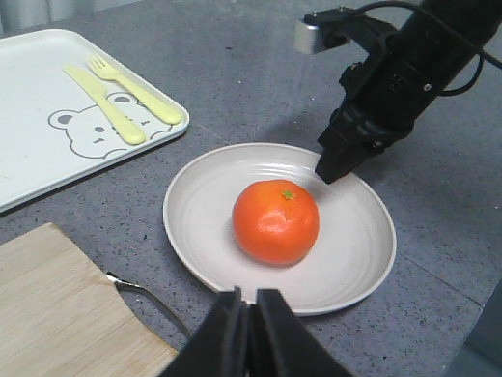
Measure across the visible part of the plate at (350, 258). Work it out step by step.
Actual span ≈ 19.7 cm
Edge pixels: (165, 198), (395, 255)
Apparent span = √((395 - 165)² + (255 - 198)²) = 237 px
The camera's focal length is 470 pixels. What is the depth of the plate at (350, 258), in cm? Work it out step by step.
Distance from the camera = focal length · actual span / apparent span = 470 · 19.7 / 237 = 39.1 cm
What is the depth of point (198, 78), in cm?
60.4
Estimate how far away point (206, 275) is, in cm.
36.0
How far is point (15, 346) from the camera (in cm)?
29.9
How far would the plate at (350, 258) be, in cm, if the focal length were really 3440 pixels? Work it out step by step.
Distance from the camera = focal length · actual span / apparent span = 3440 · 19.7 / 237 = 285.9 cm
